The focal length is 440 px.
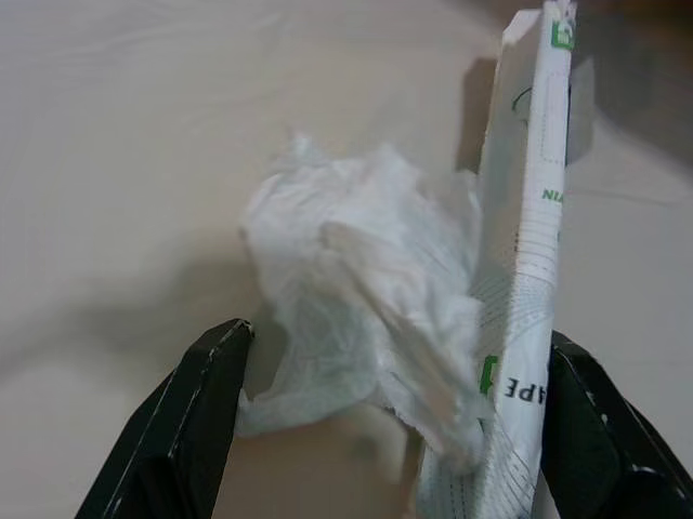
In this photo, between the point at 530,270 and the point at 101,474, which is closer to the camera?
the point at 101,474

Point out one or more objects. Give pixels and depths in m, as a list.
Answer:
- thin white printed wrapper (520, 281): 0.087 m
- crumpled white tissue (357, 314): 0.089 m

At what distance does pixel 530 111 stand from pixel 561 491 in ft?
0.28

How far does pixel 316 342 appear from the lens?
9.6 centimetres

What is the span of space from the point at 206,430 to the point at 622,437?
69 mm

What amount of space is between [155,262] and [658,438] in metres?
0.11

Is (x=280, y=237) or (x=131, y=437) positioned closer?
(x=131, y=437)

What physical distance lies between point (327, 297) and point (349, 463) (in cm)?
3.8

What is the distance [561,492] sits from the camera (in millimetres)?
79

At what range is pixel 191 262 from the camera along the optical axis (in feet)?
0.39

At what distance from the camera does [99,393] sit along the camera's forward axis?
0.332 feet

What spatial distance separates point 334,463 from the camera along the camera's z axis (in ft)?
0.32

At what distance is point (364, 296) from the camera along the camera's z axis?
88 millimetres

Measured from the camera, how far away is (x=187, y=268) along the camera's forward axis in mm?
116

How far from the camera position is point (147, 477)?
6.6 centimetres

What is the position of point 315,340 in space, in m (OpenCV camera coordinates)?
(-0.007, 0.018, 0.096)

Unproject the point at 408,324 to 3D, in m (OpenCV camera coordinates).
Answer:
(0.012, 0.013, 0.084)
